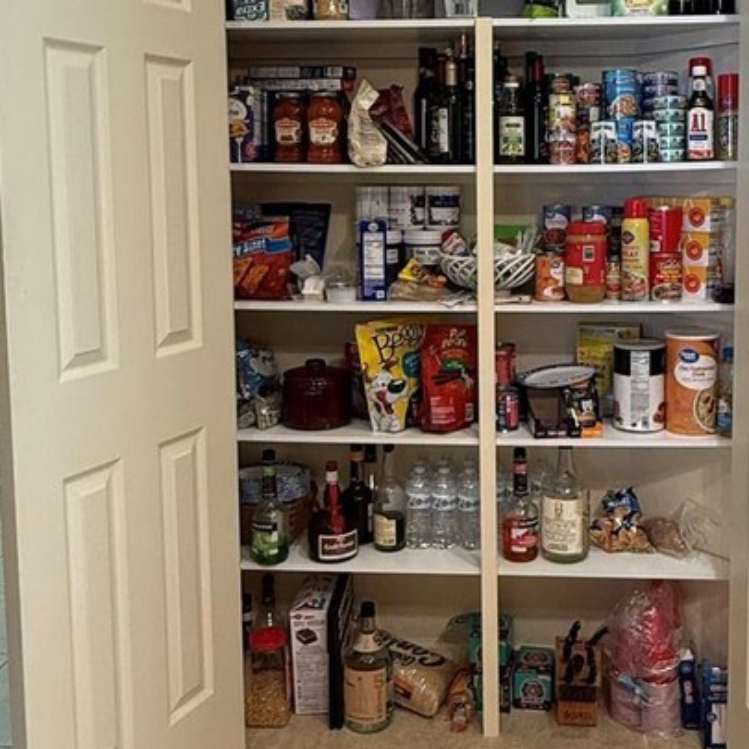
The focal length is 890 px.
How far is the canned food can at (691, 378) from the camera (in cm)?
211.9
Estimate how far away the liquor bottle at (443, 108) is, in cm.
214.6
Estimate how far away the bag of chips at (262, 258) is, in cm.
222.3
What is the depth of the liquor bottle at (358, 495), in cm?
230.5
